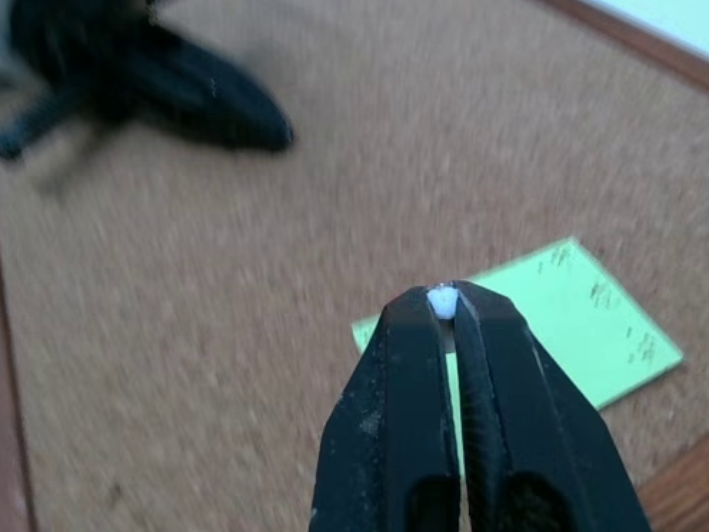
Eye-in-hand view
what depth is point (57, 426) at Answer: 15.3 cm
What is the depth value of point (623, 33)? Answer: 24.0 cm
Range to point (230, 339)? Answer: 16.4 cm
If I'm looking through this camera, how far away is point (676, 375)? Answer: 14.1 cm
How far is point (289, 388) from me, looking through this camera? Answer: 15.2 cm
